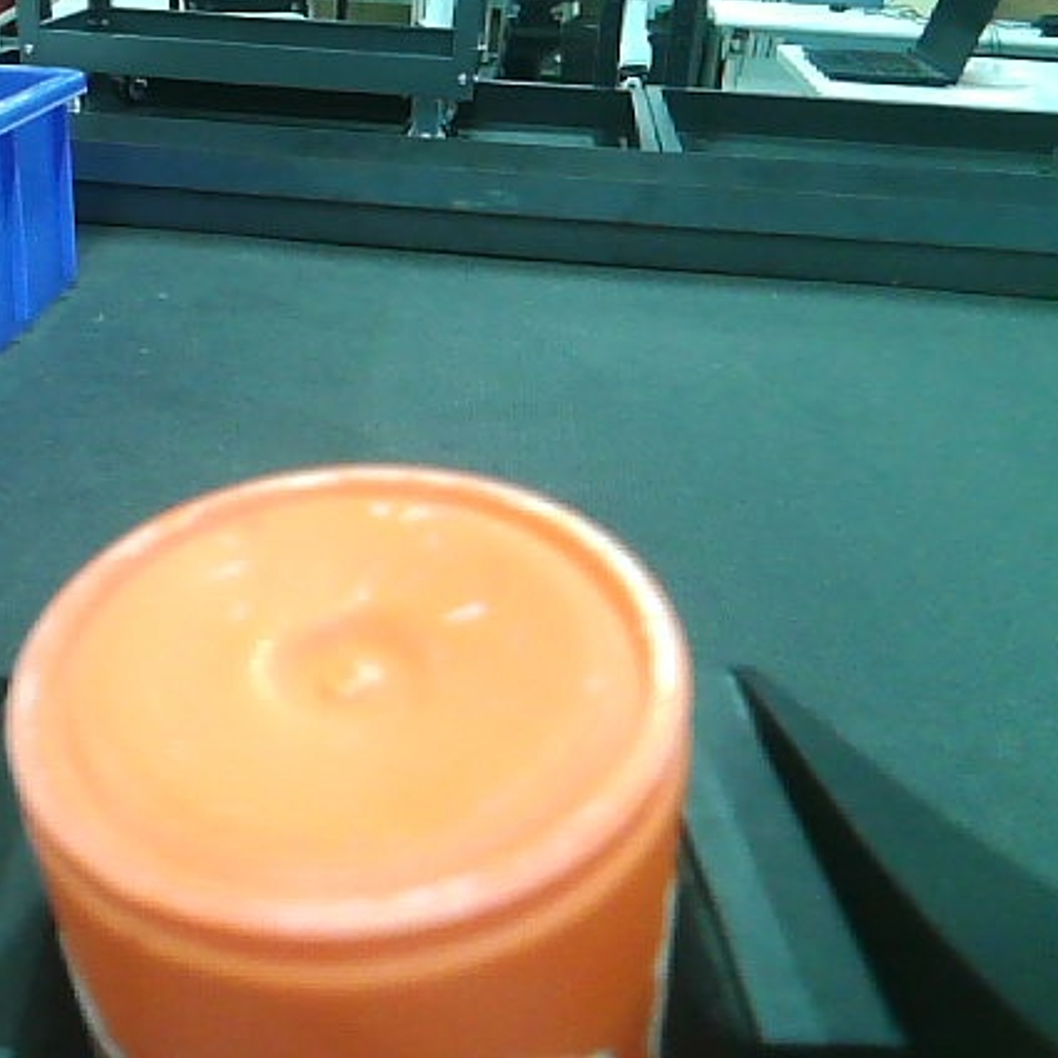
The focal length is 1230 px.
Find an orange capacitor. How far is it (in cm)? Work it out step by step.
Pixel: (337, 837)
Opposite edges: (8, 761), (688, 761)
Size in the image = 688 − 8 = 680 px
Real size ≈ 4.5 cm
Depth = focal length × real size / size in the image = 1230 × 4.5 / 680 = 8.1 cm
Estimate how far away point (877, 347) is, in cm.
94.5
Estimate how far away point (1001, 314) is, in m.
1.01
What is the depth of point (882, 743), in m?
0.54
